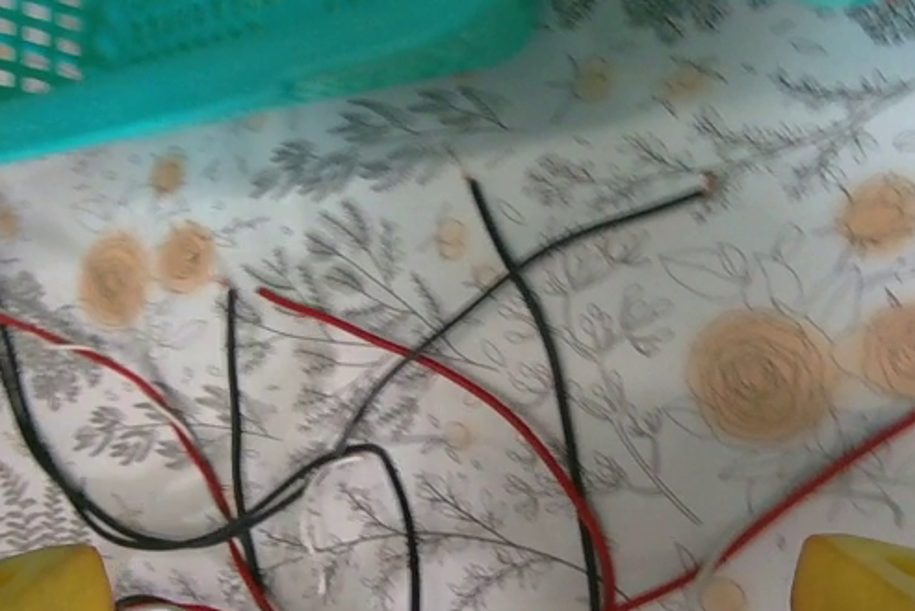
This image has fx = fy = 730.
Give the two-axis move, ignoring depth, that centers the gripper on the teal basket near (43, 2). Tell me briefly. Move 165 mm left and 58 mm up to align with the teal basket near (43, 2).
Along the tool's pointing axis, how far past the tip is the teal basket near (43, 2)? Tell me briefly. About 253 mm, forward only.
